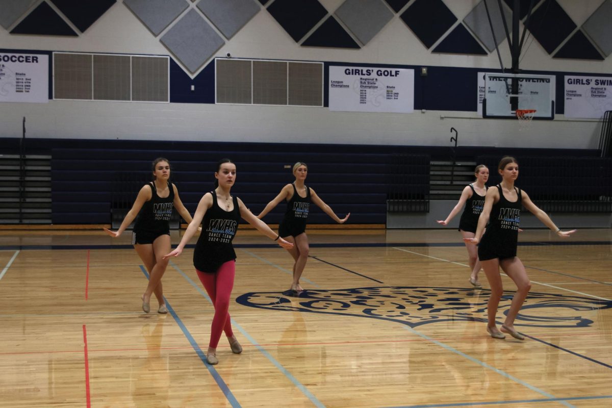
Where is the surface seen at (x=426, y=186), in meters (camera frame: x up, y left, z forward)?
(0.53, -3.62, 20.00)

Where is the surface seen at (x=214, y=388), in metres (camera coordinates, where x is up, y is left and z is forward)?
(-1.27, 0.63, 4.59)

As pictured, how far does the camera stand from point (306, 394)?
446 centimetres

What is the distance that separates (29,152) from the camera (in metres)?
18.4

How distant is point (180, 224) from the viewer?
18766 millimetres

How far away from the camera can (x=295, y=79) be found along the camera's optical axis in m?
19.8

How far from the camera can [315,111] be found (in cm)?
2002

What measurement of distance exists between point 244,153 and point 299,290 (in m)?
10.9

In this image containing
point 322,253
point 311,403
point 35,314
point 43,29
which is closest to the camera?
point 311,403

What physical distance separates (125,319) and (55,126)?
1300 centimetres

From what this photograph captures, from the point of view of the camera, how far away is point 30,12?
1827cm

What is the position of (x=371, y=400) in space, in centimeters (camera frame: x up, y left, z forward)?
(-129, -43, 436)

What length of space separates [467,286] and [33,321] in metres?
5.69

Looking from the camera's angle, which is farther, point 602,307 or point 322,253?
point 322,253

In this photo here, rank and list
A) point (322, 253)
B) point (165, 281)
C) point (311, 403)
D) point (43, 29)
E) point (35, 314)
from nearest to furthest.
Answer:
point (311, 403) → point (35, 314) → point (165, 281) → point (322, 253) → point (43, 29)

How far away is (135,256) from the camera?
12828mm

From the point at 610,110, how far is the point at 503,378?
1928 centimetres

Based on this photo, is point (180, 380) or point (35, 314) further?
point (35, 314)

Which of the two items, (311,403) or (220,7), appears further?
(220,7)

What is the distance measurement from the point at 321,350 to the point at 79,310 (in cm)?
320

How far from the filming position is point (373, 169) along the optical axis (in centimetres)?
1995

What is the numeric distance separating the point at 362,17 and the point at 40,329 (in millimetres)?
15950

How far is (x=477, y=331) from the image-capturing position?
6.50 metres
